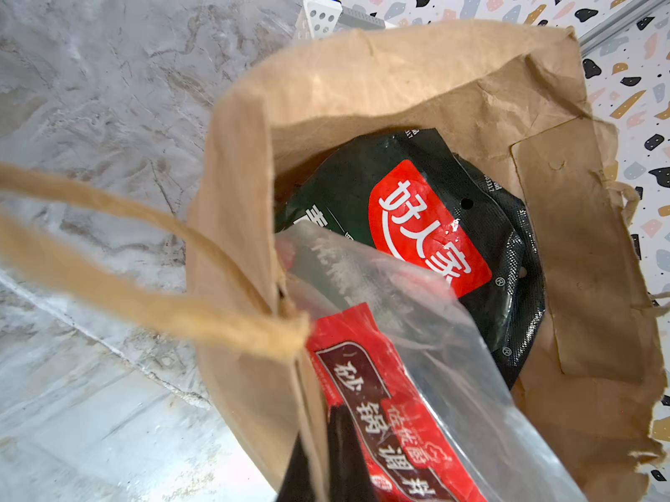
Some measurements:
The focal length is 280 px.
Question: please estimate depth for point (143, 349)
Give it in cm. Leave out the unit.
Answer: 27

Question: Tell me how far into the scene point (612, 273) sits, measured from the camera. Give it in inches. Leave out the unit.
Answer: 8

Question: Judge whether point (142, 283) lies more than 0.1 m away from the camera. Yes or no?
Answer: Yes

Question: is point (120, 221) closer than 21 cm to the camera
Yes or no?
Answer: No

